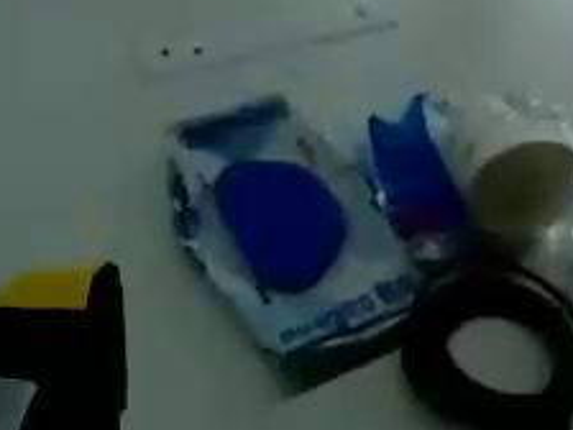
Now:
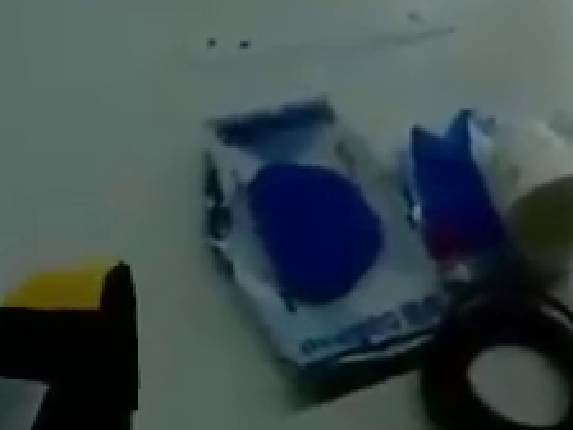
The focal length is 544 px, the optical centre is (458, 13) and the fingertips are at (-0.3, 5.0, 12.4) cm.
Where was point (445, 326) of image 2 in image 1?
[418, 303]
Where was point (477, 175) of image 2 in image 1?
[436, 155]
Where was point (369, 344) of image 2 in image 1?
[347, 327]
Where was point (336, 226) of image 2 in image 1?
[302, 217]
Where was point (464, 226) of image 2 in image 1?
[428, 206]
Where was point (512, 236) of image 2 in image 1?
[474, 209]
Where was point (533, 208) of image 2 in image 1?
[492, 180]
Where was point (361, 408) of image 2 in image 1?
[347, 389]
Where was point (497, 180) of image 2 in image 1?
[455, 158]
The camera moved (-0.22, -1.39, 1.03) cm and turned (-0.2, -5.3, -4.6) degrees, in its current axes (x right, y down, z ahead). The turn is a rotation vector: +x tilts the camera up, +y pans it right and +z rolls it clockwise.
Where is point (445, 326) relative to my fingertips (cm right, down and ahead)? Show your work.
Match in image 1: (418, 303)
Lens distortion: too large to triangulate
Depth ≈ 27.9 cm
Right of the camera ≈ -0.7 cm
Down from the camera ≈ 18.2 cm
From the fingertips = (right, down, depth) - fingertips = (-0.7, 18.2, 27.9) - (-0.3, 5.0, 12.4) = (-0.4, 13.2, 15.5) cm
Is that point where the fingertips would close? no
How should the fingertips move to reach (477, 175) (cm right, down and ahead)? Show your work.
Match in image 1: (436, 155)
Lens distortion: too large to triangulate
Depth ≈ 37.2 cm
Right of the camera ≈ 1.3 cm
Down from the camera ≈ 11.4 cm
From the fingertips = (right, down, depth) - fingertips = (1.3, 11.4, 37.2) - (-0.3, 5.0, 12.4) = (1.6, 6.4, 24.8) cm
Is that point where the fingertips would close? no
